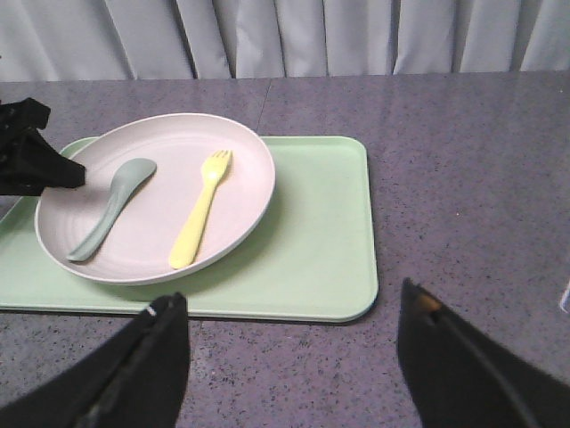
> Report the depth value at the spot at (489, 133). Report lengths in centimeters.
54.2 centimeters.
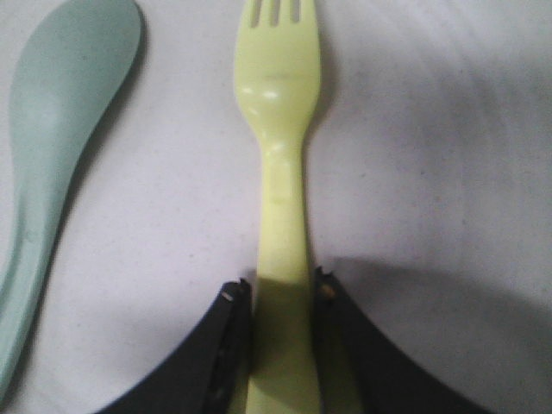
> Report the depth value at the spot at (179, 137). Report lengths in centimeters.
13.6 centimeters.
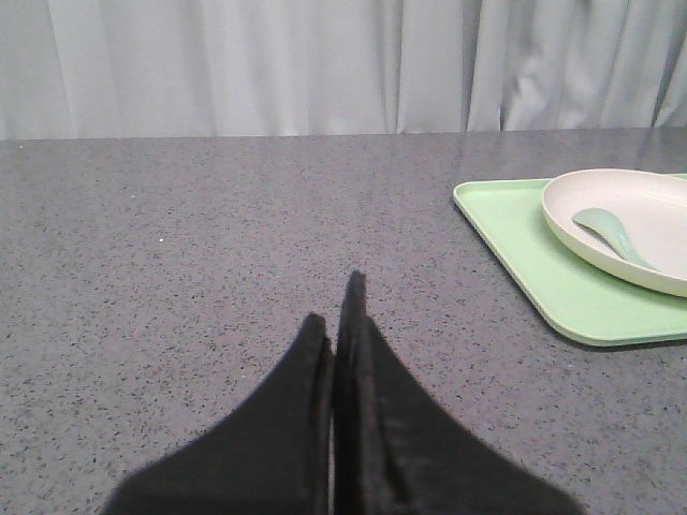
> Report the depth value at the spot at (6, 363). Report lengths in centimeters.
35.5 centimeters.
